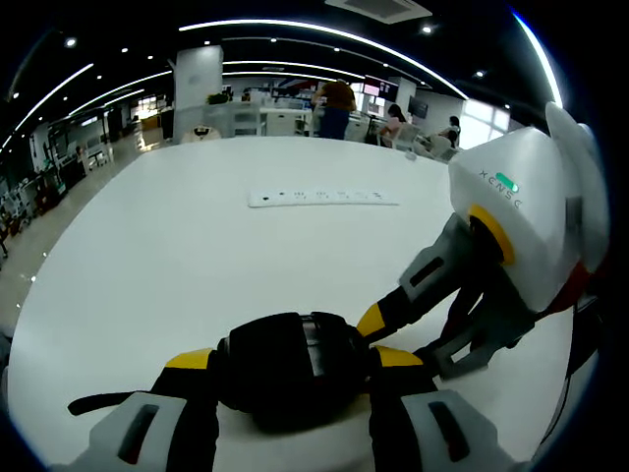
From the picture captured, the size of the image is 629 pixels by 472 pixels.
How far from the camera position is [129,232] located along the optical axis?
247mm

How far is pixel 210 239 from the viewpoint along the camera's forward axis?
0.25 m

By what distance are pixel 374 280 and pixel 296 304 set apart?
0.10m

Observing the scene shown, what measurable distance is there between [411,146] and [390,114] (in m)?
0.56

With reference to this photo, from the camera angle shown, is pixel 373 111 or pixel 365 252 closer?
pixel 365 252

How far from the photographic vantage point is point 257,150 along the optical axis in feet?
1.91

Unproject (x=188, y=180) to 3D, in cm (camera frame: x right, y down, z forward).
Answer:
(-24.6, -15.0, 39.1)

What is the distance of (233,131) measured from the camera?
1235 mm

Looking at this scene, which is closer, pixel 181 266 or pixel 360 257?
pixel 181 266

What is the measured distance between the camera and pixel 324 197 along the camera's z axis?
36.7 cm

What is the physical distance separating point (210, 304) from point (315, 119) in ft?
9.86

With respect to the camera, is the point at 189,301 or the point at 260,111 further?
the point at 260,111

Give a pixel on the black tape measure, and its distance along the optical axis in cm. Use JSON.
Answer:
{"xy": [283, 374], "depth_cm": 7.1}

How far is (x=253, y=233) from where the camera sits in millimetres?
270

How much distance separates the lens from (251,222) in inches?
11.37

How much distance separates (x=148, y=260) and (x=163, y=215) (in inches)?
4.13

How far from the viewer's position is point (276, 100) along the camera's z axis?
4.21m

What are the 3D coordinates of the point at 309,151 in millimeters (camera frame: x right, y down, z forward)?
(26, -311, 619)
